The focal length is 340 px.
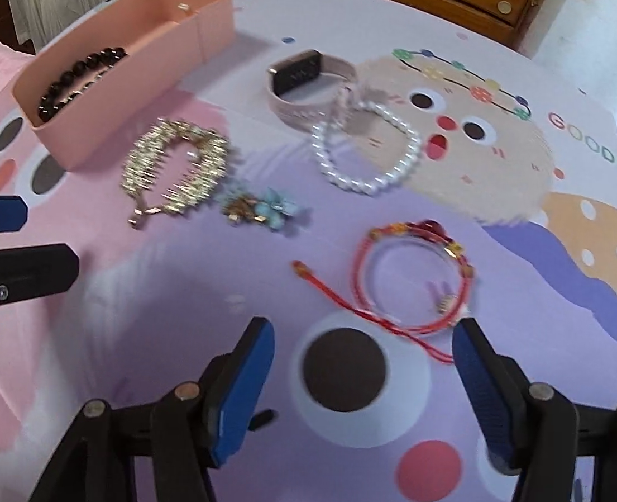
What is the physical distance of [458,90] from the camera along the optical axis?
0.234 meters

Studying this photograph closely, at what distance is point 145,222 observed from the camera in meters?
0.181

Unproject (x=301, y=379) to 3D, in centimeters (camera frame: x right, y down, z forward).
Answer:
(-0.4, 5.9, 15.0)

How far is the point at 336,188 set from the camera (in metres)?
0.191

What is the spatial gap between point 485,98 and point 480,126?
0.040 meters

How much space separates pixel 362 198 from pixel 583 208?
6.74 inches

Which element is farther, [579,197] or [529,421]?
[579,197]

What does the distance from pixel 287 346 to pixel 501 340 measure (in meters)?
0.110

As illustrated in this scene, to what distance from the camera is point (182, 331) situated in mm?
158

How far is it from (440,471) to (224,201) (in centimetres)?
18.0

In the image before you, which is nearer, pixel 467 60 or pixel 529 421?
pixel 529 421

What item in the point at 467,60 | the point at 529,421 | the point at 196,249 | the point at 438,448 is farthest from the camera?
the point at 467,60

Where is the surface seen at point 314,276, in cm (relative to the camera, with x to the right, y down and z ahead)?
(0.3, 1.3, 16.8)

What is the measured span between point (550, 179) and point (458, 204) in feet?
0.297

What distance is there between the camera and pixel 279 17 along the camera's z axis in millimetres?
272

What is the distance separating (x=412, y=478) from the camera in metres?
0.129

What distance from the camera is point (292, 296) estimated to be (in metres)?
0.166

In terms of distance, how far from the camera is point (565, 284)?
16.7cm

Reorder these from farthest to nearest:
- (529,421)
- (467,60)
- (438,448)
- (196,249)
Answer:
(467,60) → (196,249) → (438,448) → (529,421)

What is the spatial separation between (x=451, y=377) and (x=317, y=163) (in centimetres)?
14.0

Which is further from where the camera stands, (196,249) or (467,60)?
(467,60)

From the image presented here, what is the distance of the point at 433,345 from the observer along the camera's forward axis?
0.510 ft

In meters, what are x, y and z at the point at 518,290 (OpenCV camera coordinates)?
(0.117, 0.024, 0.166)
